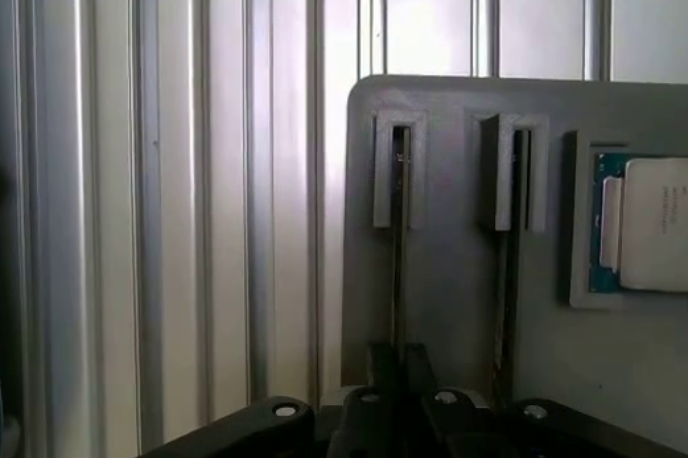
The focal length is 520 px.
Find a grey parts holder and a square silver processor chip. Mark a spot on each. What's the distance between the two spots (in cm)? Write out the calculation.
Grey parts holder: at (679, 368), depth: about 17.9 cm
Square silver processor chip: at (679, 240), depth: about 16.3 cm
Difference across the image: about 4.7 cm
Depth difference = 17.9 - 16.3 = 1.6 cm
Total distance = sqrt(difference across the image^2 + depth difference^2) = sqrt(4.7^2 + 1.6^2) = 5.0 cm
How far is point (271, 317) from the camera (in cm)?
18.8
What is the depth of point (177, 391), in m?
0.186
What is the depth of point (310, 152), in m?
0.184
